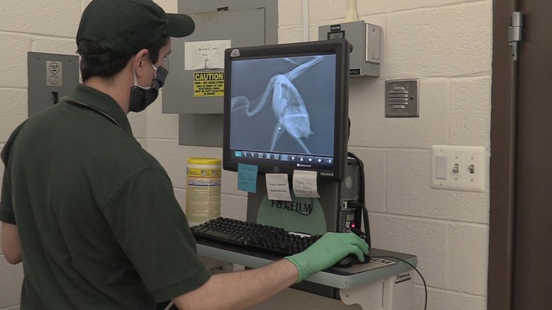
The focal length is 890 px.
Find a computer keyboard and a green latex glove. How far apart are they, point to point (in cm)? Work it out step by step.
Computer keyboard: at (254, 236), depth ≈ 248.8 cm
Green latex glove: at (328, 253), depth ≈ 228.0 cm
Gap across the image ≈ 19.6 cm
Depth gap = 248.8 − 228.0 = 20.8 cm
Total distance = √(gap across the image² + depth gap²) = √(19.6² + 20.8²) = 28.6 cm
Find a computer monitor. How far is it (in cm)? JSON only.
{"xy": [287, 108], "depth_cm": 255.2}
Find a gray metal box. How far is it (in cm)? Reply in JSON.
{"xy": [205, 33], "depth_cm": 322.0}
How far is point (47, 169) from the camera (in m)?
2.16
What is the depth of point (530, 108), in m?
2.52
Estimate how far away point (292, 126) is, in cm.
253.7
